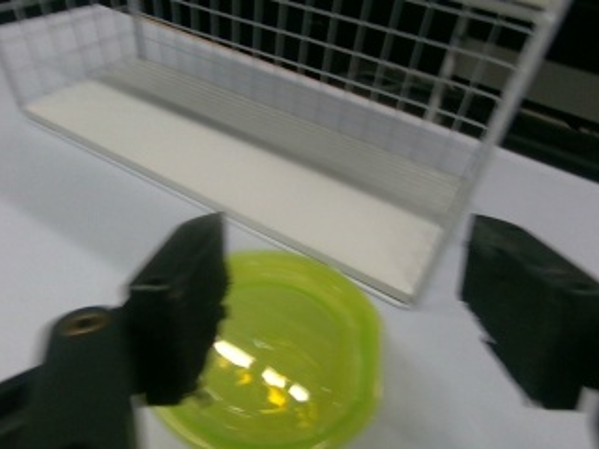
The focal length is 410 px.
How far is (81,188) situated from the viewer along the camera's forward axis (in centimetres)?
33.2

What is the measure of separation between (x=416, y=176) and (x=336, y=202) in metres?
0.090

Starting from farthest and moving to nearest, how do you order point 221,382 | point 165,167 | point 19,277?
point 165,167, point 19,277, point 221,382

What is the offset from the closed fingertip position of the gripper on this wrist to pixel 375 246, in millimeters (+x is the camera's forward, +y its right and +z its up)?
(187, 46, -9)

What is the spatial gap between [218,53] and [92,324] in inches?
21.36

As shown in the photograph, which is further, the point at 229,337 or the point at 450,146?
the point at 450,146

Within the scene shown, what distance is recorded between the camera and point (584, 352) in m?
0.068

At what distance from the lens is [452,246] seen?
0.322m

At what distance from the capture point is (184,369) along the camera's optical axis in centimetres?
7.2

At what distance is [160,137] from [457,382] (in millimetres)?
311

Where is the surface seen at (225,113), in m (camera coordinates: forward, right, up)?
(0.414, -0.075, 0.113)

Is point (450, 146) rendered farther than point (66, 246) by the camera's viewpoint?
Yes

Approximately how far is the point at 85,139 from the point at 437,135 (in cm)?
35.7

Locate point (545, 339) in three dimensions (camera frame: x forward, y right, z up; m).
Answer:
(0.070, 0.043, -0.020)

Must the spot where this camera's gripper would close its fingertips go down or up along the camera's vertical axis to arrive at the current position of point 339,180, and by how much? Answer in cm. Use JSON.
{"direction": "up", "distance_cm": 4.4}

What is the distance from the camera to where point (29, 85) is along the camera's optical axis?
0.436 meters

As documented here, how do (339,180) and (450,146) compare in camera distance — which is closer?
(339,180)

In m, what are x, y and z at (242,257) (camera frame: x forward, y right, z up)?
(0.214, -0.030, -0.017)

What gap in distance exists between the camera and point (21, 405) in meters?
0.061

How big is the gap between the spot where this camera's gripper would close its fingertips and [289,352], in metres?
0.089

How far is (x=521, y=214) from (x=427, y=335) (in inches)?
7.11

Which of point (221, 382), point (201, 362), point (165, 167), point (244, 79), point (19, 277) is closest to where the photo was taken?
point (201, 362)

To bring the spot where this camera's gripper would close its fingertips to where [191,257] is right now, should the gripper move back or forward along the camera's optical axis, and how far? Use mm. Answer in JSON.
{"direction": "back", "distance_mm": 35}

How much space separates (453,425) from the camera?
22.3 cm

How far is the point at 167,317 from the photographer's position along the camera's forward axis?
0.068 m

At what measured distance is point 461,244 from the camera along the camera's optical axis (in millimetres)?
324

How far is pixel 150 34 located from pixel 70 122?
0.233 m
